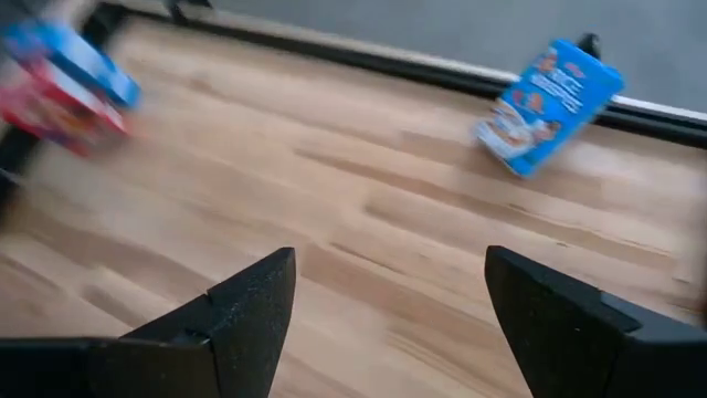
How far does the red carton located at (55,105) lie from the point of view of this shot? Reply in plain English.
439 mm from the camera.

